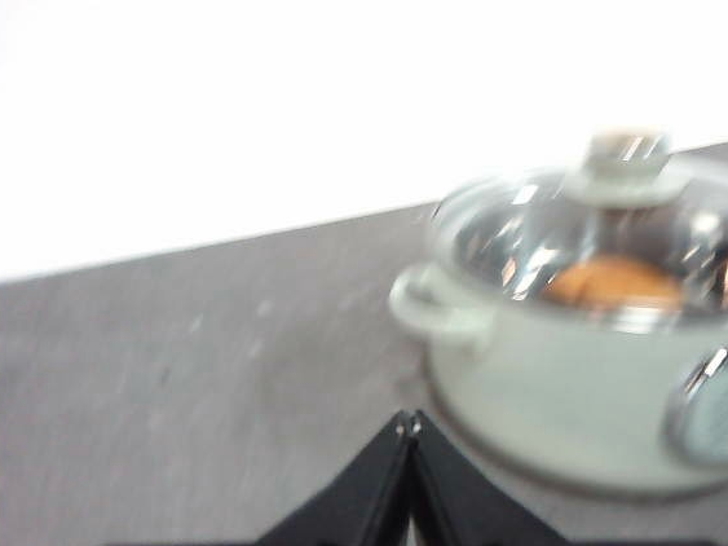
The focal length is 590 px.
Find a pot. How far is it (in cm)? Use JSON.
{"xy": [610, 311], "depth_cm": 28.2}
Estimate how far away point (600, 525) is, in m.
0.34
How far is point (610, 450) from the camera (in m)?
0.32
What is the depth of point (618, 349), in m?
0.28
